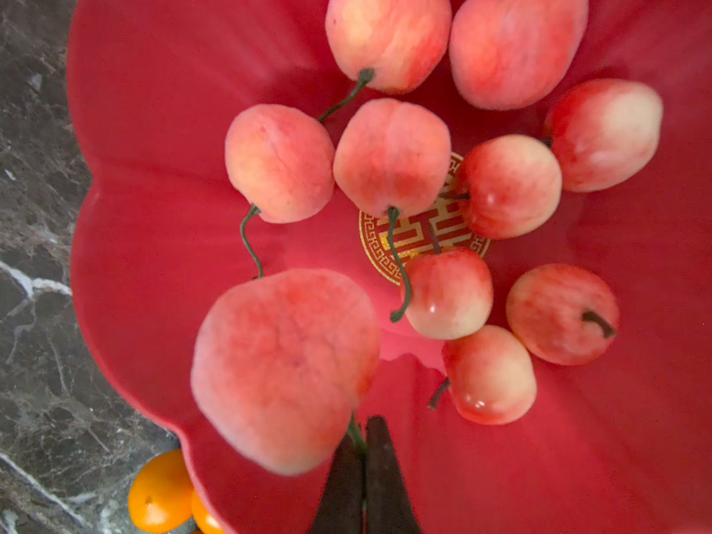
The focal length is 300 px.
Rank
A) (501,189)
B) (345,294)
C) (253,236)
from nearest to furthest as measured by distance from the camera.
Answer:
(345,294), (501,189), (253,236)

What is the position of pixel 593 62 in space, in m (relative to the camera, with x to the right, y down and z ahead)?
(0.088, -0.071, 0.108)

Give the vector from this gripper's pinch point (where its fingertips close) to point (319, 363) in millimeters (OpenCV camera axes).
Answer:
(-10, -33, -36)

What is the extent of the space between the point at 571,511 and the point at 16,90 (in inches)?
12.32

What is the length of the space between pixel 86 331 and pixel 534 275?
16.4 centimetres

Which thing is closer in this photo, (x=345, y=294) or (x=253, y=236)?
(x=345, y=294)

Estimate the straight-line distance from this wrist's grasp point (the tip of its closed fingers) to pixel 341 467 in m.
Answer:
0.024

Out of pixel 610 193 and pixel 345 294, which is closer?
pixel 345 294

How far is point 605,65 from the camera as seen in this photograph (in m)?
0.106

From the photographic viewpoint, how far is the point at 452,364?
115mm

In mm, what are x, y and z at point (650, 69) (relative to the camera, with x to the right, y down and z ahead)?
(102, -64, 100)

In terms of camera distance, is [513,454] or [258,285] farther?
[513,454]

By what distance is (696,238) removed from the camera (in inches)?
3.88

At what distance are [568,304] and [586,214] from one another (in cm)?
4.5

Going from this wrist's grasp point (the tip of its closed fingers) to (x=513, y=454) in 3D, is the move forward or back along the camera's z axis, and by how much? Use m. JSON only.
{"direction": "forward", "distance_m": 0.022}

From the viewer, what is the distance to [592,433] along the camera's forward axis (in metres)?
0.108

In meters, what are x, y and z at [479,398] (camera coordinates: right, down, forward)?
(0.045, 0.045, 0.109)

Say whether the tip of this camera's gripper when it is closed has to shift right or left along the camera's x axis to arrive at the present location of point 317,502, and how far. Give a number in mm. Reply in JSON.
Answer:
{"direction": "left", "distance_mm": 18}

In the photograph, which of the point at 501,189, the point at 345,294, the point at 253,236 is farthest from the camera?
the point at 253,236

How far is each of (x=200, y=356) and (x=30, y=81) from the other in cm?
20.4

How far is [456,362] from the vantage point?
0.374ft

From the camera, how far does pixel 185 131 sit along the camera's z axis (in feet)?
0.387

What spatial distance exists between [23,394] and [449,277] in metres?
0.256

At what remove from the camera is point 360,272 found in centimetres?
14.2

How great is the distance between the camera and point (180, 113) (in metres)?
0.116

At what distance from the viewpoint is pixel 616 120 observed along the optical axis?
0.296ft

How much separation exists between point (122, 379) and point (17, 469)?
0.170 m
